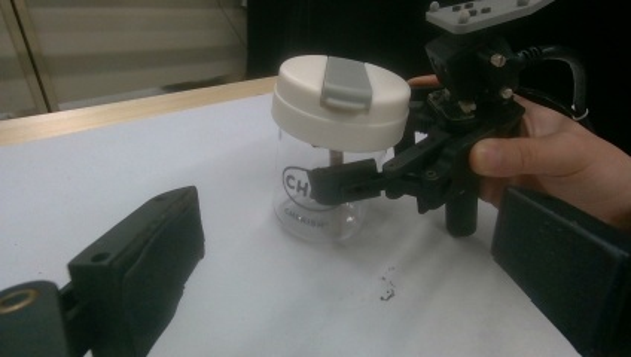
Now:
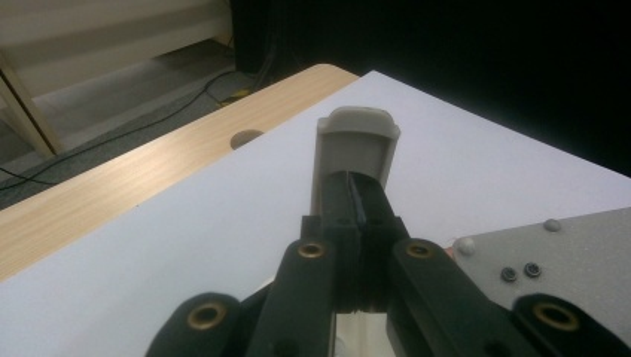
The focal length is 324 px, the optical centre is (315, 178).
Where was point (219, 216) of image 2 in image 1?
[245, 124]
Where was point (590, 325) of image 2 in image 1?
on the gripper
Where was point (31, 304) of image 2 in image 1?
[98, 146]
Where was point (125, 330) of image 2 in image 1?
[171, 167]
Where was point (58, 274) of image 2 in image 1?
[118, 135]
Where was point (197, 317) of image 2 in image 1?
on the gripper
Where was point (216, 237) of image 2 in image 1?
[243, 133]
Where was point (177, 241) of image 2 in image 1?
[212, 132]
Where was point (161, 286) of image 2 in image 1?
[199, 151]
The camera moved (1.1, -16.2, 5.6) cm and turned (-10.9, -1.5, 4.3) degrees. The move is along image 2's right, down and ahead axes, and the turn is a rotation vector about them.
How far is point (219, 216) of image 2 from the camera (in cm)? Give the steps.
Same point in image 1: (245, 124)
Lens distortion: small
With the camera's turn undone = (245, 124) rotated by (10.9, 1.5, -4.3) degrees = (244, 64)
Parallax in y = 64 − 216 = -152 px
Pixels from centre = 64 − 178 = -114 px
Depth = (focal length × move down − pixels from centre × move ahead) / parallax = (324 × (-16.2) − (-114) × 5.6) / (-152) = (-5248.8 − (-638.4)) / (-152) = -4610.4 / (-152) = 30.3 cm
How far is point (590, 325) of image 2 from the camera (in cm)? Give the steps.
Same point in image 1: it moves with the camera, so can't triangulate
Depth ≈ 5.5 cm
